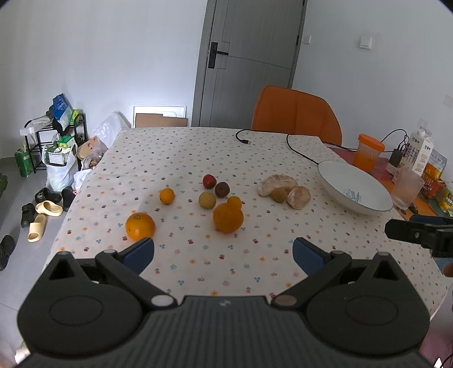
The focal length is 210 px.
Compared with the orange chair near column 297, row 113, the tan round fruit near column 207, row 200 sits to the left in the photo.
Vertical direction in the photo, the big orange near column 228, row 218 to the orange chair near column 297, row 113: up.
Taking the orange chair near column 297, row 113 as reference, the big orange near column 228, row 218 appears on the left side in the photo.
